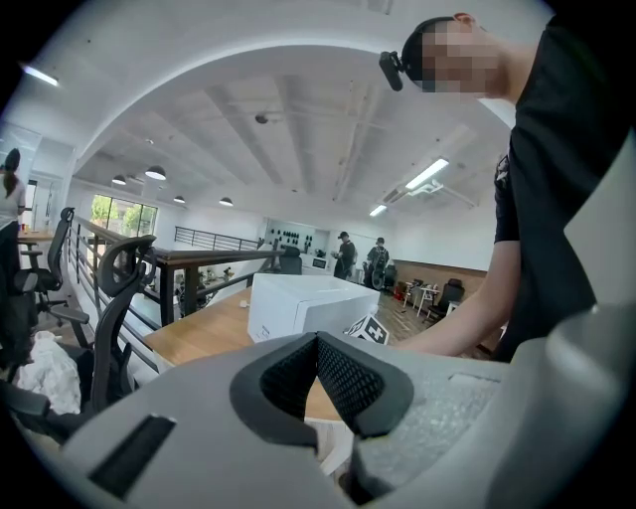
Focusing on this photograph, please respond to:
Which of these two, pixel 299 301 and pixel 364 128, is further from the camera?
pixel 364 128

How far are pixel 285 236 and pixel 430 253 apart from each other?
4899 mm

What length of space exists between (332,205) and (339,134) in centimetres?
307.2

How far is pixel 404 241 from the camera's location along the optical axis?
509.2cm

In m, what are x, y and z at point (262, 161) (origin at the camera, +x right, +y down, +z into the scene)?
(-1.736, -3.023, 4.195)

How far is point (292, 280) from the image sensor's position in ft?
1.839

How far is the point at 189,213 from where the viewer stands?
5201 millimetres

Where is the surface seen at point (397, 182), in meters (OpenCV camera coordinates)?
(2.249, -2.063, 3.673)

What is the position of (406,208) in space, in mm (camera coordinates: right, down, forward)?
(3037, -1629, 4553)

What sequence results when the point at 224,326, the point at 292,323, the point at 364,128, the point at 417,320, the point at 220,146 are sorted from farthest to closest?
the point at 220,146 → the point at 417,320 → the point at 364,128 → the point at 224,326 → the point at 292,323

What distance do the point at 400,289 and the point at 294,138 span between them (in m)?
5.336

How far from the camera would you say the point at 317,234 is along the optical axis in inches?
223.39

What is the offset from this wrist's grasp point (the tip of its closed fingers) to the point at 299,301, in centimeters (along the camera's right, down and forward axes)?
(-5.1, 5.6, 24.2)

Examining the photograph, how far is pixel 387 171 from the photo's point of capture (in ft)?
11.119

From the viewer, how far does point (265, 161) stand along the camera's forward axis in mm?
4296

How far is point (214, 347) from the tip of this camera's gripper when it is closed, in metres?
0.546

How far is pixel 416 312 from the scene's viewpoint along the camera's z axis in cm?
354.6

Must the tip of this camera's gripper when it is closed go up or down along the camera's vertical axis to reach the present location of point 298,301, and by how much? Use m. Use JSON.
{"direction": "down", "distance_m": 0.056}

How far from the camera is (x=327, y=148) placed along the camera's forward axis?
10.511ft

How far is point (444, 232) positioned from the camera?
130.37 inches

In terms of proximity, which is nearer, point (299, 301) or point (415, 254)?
point (299, 301)

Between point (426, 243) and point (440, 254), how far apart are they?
2.246 feet

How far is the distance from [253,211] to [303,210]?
1.986 metres

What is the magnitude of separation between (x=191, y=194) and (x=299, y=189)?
4.852 metres

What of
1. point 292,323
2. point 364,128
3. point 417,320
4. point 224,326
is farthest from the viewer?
point 417,320

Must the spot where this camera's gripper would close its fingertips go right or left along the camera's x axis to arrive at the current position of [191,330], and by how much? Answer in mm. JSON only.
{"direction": "left", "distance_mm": 501}
